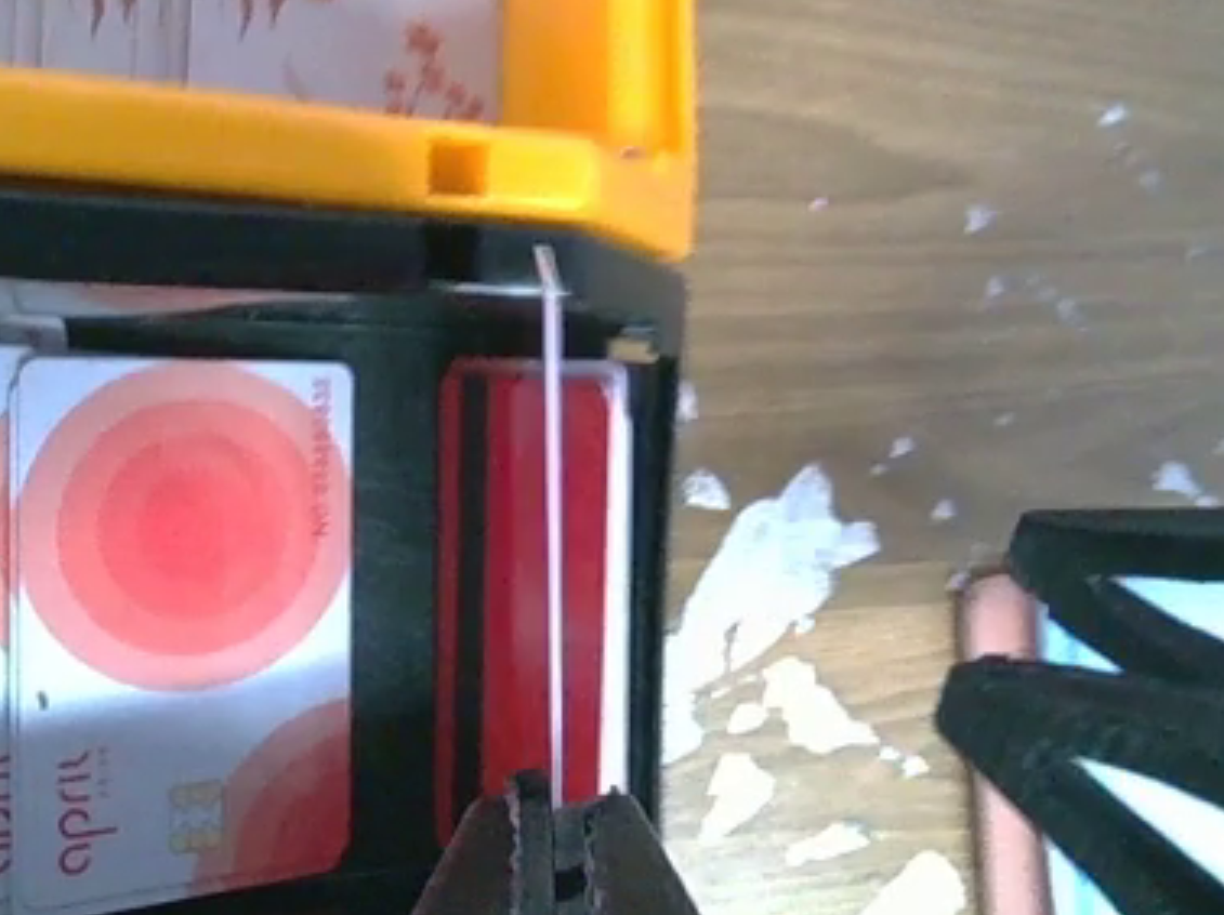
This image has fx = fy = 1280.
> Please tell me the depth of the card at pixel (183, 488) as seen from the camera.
20.5 cm
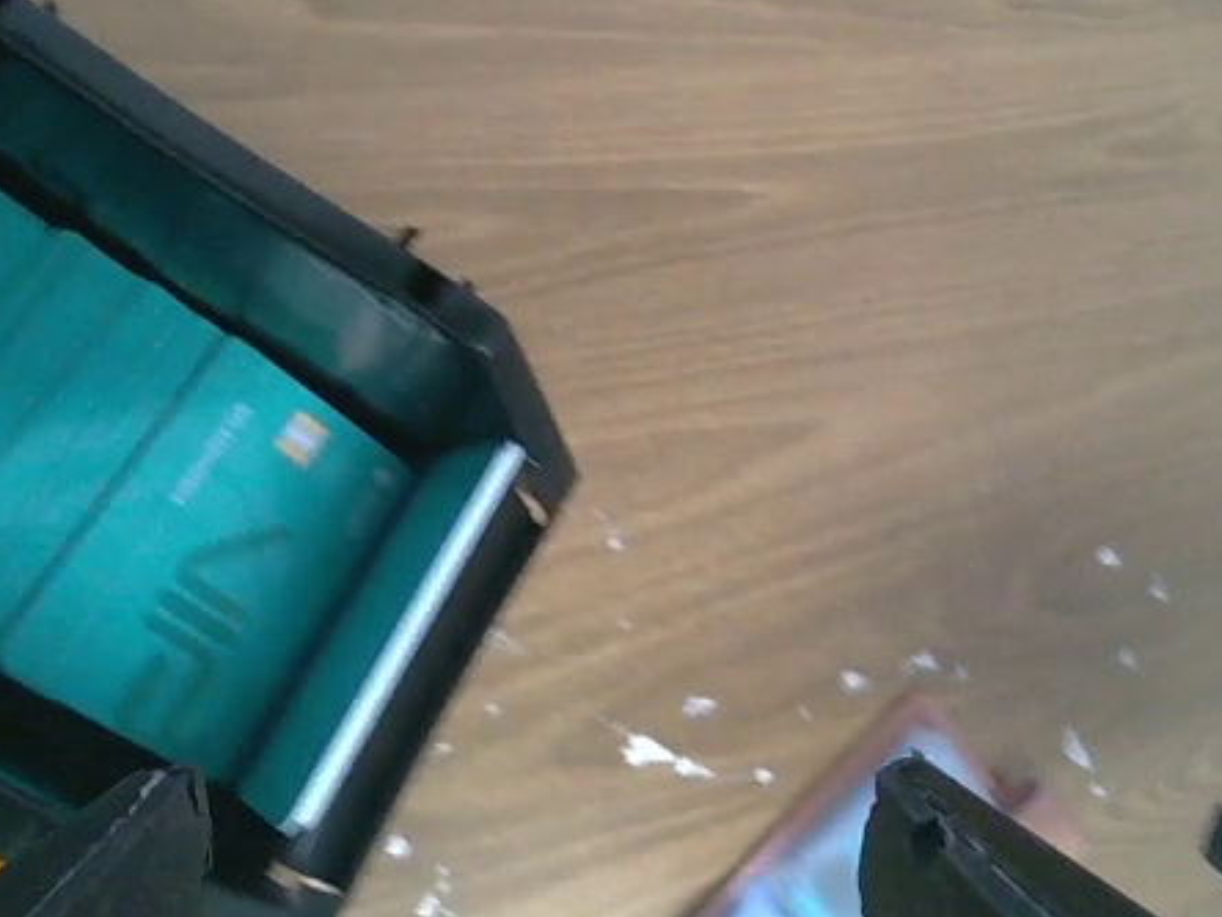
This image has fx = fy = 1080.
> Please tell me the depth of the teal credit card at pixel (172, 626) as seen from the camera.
23.4 cm
